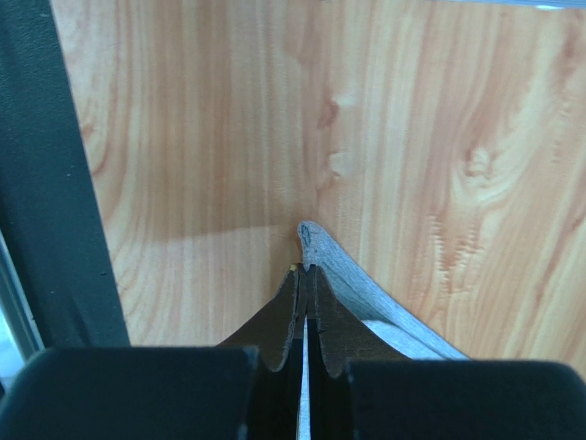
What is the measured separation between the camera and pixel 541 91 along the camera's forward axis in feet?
0.59

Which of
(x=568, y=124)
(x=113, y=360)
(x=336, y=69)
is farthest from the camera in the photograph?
(x=568, y=124)

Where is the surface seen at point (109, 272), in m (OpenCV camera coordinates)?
(-0.074, 0.021, 0.163)

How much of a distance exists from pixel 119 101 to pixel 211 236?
6.0 cm

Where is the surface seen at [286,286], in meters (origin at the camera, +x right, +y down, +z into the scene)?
(-0.002, 0.020, 0.117)

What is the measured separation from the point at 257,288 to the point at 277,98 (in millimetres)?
84

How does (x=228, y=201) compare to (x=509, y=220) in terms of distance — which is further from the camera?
(x=509, y=220)

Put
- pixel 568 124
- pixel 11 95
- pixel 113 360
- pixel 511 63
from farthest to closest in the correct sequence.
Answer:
pixel 568 124 → pixel 511 63 → pixel 11 95 → pixel 113 360

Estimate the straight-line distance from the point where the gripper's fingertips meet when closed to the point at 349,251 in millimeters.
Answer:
46

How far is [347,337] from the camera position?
3.17 inches

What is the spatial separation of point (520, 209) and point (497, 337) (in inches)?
3.96

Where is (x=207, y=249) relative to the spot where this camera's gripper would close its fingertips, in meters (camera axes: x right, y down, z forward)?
(-0.041, -0.008, 0.016)

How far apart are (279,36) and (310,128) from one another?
3.5 cm

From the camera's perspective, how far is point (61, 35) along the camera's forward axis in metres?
0.12

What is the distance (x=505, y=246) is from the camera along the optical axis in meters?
0.22

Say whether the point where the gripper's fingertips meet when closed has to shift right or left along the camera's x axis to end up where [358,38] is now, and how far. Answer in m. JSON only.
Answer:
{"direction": "right", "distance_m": 0.019}

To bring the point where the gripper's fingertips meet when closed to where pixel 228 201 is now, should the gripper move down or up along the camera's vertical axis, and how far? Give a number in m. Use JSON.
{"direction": "up", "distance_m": 0.028}

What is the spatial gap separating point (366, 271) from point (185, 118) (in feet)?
0.37

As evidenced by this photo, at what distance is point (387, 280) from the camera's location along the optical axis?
20.6 centimetres

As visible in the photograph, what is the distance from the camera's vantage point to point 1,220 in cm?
13.9

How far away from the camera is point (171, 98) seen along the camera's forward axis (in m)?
0.14

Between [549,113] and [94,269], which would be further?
[549,113]

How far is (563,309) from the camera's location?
0.903 feet

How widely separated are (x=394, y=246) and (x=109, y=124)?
0.14 m

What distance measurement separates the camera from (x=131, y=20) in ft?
0.40

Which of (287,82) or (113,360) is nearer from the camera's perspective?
(113,360)

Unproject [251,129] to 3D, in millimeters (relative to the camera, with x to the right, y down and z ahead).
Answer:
(-15, -33, 148)
